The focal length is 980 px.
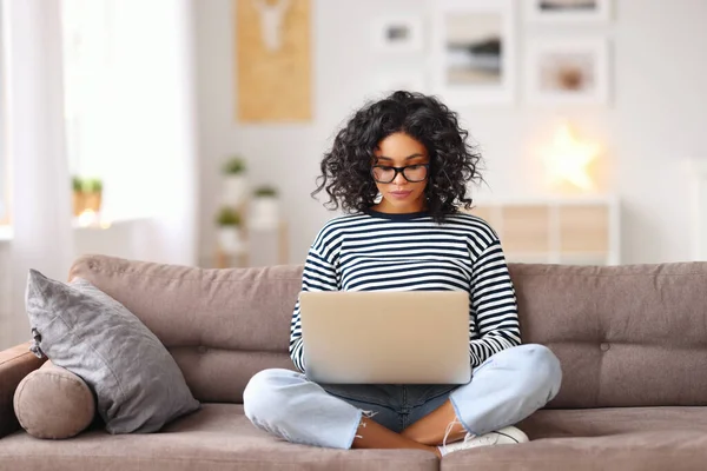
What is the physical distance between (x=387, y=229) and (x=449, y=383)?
0.50 m

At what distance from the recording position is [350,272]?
2.33m

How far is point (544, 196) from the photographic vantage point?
237 inches

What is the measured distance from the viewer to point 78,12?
507 centimetres

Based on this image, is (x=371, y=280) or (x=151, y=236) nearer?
(x=371, y=280)

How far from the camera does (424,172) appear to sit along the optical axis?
7.67 ft

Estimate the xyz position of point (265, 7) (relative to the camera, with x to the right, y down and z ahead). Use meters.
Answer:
(-0.55, -1.42, 6.09)

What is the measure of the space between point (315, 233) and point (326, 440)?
4242 millimetres

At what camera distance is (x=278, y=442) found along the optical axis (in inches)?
78.8

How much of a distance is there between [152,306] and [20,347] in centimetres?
33

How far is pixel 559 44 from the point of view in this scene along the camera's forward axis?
6.01 meters

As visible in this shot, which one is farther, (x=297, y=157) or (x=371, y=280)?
(x=297, y=157)

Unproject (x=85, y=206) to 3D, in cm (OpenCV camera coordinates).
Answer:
(-125, -14, 459)

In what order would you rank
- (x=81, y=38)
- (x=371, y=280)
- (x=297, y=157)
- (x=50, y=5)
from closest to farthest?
(x=371, y=280) < (x=50, y=5) < (x=81, y=38) < (x=297, y=157)

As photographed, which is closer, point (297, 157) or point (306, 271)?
point (306, 271)

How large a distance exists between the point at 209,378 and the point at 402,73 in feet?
13.0

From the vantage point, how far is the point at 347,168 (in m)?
2.45

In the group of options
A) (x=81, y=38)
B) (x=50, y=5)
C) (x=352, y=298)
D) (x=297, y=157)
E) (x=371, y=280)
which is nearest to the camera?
(x=352, y=298)

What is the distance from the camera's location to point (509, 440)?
198cm

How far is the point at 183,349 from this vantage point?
8.15 feet

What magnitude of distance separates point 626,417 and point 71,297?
50.2 inches

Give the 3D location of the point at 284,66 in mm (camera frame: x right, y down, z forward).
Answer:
(-430, -1055, 6117)

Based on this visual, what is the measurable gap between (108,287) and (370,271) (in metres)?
0.69
